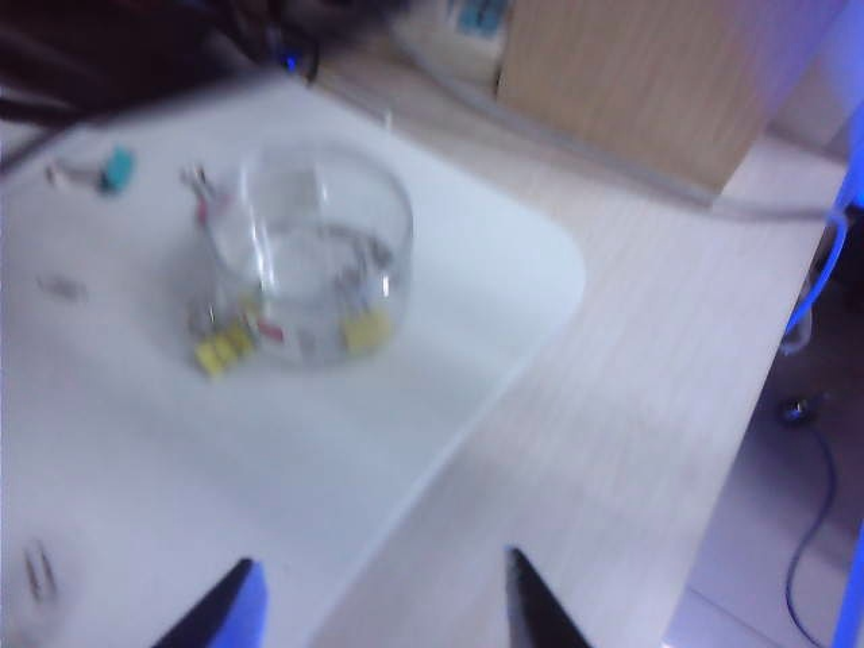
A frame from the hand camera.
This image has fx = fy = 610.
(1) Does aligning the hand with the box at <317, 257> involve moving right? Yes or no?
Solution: No.
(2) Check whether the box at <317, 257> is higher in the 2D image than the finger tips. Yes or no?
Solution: Yes.
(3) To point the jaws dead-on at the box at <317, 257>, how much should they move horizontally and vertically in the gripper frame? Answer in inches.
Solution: 2.7 in left, 2.4 in down.
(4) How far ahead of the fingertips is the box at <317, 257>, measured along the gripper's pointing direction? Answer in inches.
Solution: Approximately 10.6 in.
